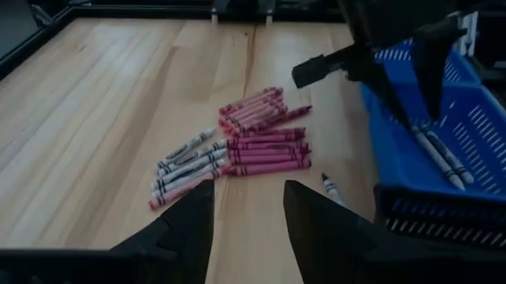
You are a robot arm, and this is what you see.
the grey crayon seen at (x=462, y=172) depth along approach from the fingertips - 0.16 metres
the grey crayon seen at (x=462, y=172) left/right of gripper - Right
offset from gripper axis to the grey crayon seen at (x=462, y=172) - 0.23 metres right, 0.07 metres down
